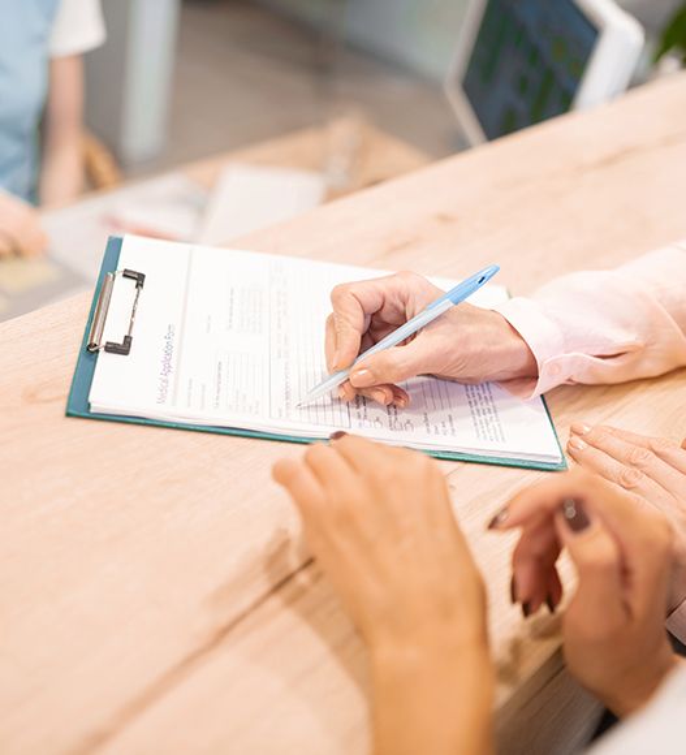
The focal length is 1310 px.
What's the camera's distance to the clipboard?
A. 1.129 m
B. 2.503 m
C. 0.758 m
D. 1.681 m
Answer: C
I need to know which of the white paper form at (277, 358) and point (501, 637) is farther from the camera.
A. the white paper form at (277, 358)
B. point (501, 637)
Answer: A
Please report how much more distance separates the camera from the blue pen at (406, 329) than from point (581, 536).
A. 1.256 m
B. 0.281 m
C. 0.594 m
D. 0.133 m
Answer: D
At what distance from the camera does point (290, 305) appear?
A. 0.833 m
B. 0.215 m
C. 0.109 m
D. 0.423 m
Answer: A
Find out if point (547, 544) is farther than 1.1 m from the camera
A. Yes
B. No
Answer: B
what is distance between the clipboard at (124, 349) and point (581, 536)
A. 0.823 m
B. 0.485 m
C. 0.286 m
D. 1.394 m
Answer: C
